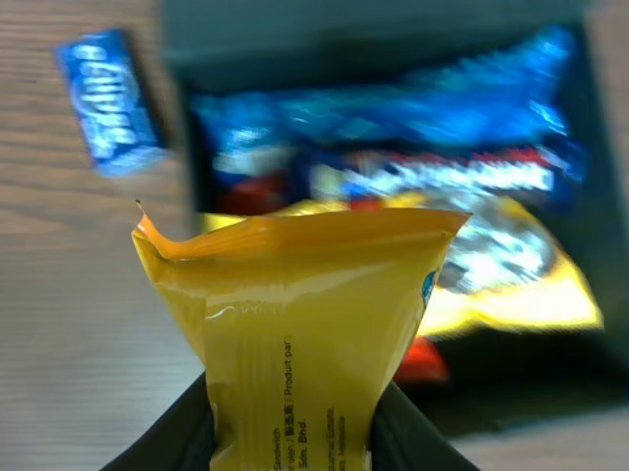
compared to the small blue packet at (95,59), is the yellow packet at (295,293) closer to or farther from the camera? Closer.
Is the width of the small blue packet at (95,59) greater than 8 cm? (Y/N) N.
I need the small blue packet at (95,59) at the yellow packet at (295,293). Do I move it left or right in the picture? Right.
